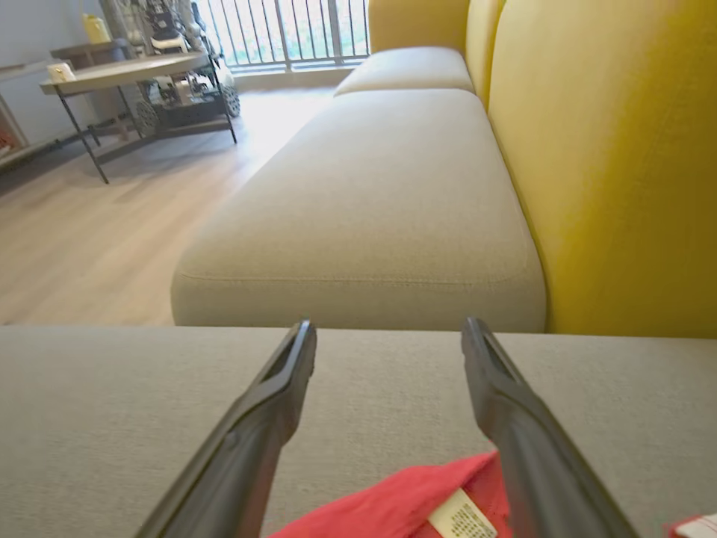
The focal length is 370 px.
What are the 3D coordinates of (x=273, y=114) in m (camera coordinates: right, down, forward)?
(-0.592, -1.082, 2.727)

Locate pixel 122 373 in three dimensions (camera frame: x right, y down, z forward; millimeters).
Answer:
(-206, 91, 325)

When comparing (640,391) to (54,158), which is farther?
(54,158)

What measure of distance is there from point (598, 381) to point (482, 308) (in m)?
0.201

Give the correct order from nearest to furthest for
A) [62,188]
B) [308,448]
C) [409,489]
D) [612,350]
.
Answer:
[409,489] → [308,448] → [612,350] → [62,188]

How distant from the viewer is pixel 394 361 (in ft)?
0.989

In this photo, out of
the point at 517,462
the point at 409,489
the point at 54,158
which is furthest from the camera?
the point at 54,158

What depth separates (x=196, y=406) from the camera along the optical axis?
11.13 inches

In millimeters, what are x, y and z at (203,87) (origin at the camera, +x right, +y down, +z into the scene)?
(-1098, -1285, 2781)

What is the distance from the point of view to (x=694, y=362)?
270 millimetres

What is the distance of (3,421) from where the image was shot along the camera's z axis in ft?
0.965

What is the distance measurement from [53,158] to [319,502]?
9.997ft

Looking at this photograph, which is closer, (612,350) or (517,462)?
(517,462)

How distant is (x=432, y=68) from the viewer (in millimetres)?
1560

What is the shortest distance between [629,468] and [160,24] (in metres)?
3.058

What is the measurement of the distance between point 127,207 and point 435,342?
172.5cm

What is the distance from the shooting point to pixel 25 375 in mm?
339

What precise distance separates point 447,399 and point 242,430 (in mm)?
219

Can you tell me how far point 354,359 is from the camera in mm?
310

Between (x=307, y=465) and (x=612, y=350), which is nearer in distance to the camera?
(x=307, y=465)

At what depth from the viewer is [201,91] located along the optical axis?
2.741m

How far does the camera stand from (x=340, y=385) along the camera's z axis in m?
0.283

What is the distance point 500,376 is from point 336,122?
1.024 meters
